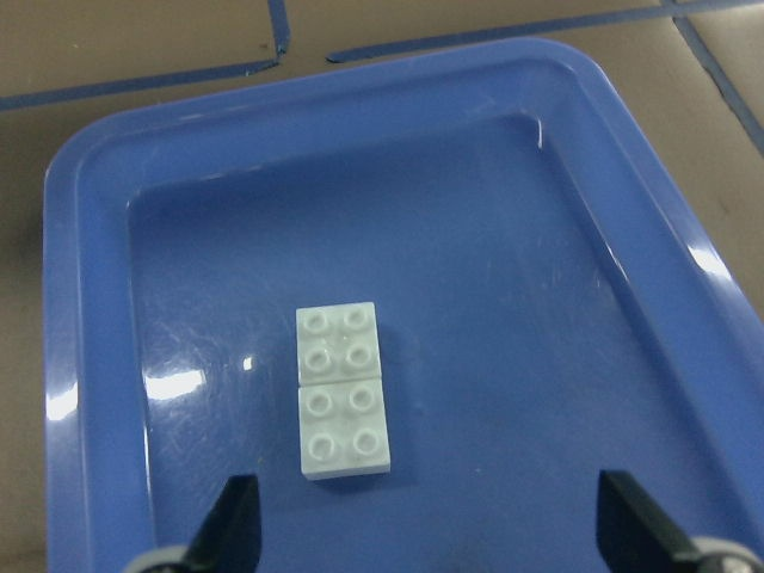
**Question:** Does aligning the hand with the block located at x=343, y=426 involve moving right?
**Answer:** no

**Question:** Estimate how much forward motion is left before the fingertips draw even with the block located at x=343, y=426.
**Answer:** Around 1.9 inches to go.

